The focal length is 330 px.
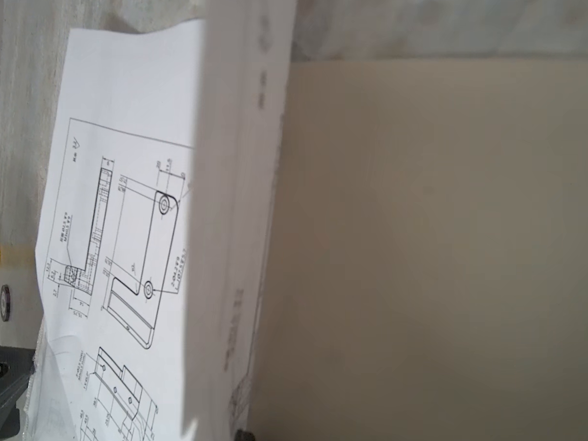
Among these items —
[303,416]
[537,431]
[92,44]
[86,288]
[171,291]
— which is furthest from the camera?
[92,44]

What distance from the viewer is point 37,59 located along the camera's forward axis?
27.5 cm

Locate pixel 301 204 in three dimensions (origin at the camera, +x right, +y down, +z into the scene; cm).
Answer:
(0.1, -0.3, 9.2)

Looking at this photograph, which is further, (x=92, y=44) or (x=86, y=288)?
(x=92, y=44)

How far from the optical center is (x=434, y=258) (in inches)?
2.81

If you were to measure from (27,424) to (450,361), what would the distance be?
322mm

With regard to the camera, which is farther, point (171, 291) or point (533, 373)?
point (171, 291)

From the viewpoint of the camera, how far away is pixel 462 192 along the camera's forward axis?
7.0cm

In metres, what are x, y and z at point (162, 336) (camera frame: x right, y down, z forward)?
(-0.052, 0.043, 0.118)

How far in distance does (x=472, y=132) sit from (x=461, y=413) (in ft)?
0.17

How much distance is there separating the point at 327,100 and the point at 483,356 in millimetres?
64

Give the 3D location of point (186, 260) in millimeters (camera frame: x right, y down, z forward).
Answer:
(-39, 14, 112)

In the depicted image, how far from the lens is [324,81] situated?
91 mm

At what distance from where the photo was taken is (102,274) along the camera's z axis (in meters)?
0.15

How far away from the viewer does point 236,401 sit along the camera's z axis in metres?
0.09

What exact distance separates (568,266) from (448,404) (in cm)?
3.1

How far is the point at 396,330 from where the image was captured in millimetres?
75

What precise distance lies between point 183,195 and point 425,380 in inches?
3.59

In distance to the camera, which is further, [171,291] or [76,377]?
[76,377]

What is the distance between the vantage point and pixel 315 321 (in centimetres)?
8.7

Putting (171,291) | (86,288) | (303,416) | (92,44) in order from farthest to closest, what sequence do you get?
(92,44) → (86,288) → (171,291) → (303,416)

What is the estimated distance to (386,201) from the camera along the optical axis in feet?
0.26

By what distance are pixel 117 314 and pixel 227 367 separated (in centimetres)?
7.5
